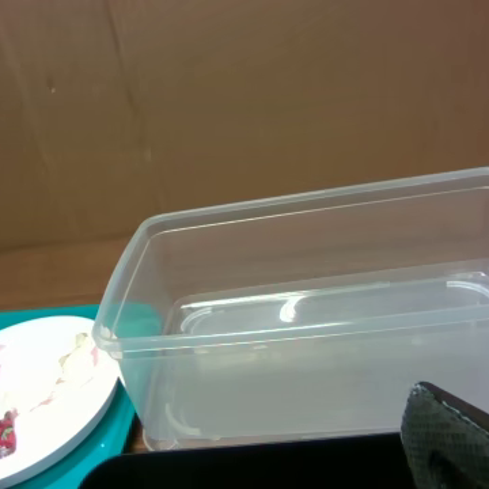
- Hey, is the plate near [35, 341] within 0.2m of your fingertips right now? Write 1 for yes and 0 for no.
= 0
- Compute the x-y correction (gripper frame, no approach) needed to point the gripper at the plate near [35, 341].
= 0.154m left, then 0.197m down
